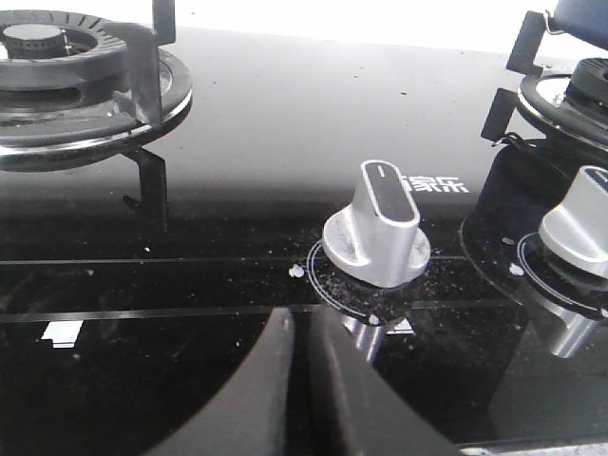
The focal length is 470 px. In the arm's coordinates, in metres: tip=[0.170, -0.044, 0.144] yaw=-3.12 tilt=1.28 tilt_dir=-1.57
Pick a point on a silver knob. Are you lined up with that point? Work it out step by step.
Silver knob: at (377, 229)
Where the gripper would land, going straight down: (288, 422)
Offset right in the picture ≈ 0.026 m
Offset up in the picture ≈ 0.054 m
Picture right, in the arm's axes = (cos(yaw), sin(yaw)) = (cos(-3.12), sin(-3.12)) = (-1.000, -0.022)
Picture up, in the arm's axes = (-sin(yaw), cos(yaw)) = (0.022, -1.000)
Move = offset right × picture right + offset up × picture up = 0.026 × (-1.000, -0.022) + 0.054 × (0.022, -1.000) = (-0.025, -0.055) m
Target = tip + move = (0.170, -0.044) + (-0.025, -0.055) = (0.145, -0.099) m
Length of the move = √((-0.025)² + (-0.055)²) = 0.060 m
Lined up (within 0.02 m)? 0.060 ≥ 0.02, so no
